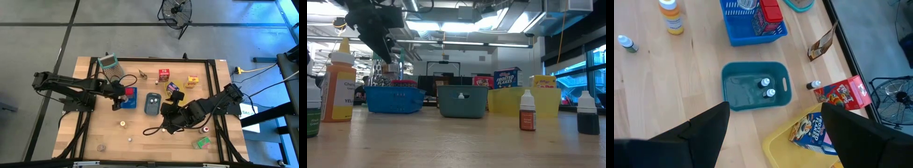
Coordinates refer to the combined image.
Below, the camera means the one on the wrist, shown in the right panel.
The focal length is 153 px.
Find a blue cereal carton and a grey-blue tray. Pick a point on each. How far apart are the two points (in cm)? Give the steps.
Blue cereal carton: at (809, 128), depth ~ 32.9 cm
Grey-blue tray: at (736, 105), depth ~ 35.7 cm
Offset in the image plane ~ 16.9 cm
Depth offset = 35.7 - 32.9 = 2.8 cm
Straight-line distance = sqrt(offset in the image plane**2 + depth offset**2) = sqrt(16.9**2 + 2.8**2) = 17.1 cm
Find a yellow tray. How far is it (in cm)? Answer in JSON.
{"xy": [774, 144], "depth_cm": 36.9}
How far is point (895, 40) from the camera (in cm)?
224.6
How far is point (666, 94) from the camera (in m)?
0.316
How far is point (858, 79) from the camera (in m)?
0.351
